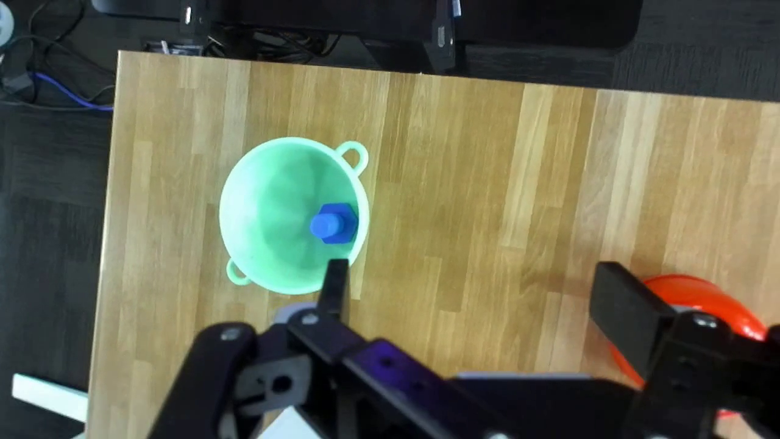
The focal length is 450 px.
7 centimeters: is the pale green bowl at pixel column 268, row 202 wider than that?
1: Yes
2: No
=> 1
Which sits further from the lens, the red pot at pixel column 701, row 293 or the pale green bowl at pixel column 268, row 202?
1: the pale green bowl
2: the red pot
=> 1
